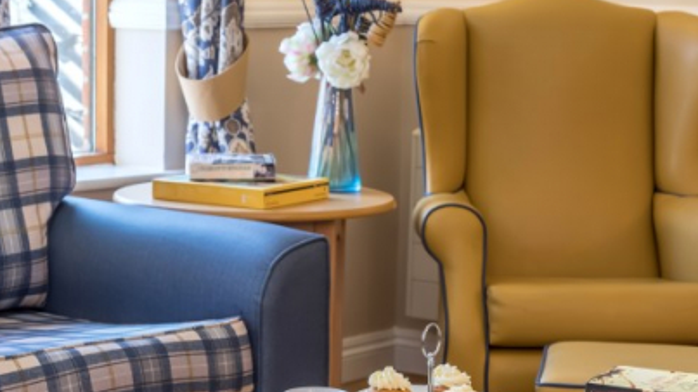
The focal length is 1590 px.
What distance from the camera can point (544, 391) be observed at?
2.77 meters

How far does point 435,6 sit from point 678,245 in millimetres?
1193

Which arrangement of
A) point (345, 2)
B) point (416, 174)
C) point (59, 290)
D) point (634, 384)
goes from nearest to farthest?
point (634, 384)
point (59, 290)
point (345, 2)
point (416, 174)

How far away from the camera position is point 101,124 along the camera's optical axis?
13.0 feet

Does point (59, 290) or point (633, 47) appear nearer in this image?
point (59, 290)

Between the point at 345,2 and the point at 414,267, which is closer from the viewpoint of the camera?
the point at 345,2

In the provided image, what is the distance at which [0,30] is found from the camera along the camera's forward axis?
3.06 meters

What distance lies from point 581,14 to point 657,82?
237 millimetres

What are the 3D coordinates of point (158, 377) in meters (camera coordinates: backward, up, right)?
(-2.54, -0.29, -0.31)

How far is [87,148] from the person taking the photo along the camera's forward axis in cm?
396

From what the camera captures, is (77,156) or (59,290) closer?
(59,290)

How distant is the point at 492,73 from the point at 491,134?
141 millimetres

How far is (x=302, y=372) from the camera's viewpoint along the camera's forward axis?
274 centimetres

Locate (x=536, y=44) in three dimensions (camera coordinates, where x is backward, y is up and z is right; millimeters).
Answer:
(-3728, 353, 435)

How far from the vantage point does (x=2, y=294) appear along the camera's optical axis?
288 centimetres

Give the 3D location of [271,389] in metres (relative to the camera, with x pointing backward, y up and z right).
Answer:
(-2.69, -0.33, -0.13)

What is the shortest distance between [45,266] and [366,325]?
5.44ft

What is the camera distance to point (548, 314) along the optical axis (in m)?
3.27

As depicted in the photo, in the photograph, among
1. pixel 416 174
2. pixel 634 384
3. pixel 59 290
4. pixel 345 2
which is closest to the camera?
pixel 634 384

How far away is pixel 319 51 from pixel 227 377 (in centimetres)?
100

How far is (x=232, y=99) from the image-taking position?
3728 millimetres

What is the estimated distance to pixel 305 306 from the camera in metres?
2.72

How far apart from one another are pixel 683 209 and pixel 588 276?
0.28m
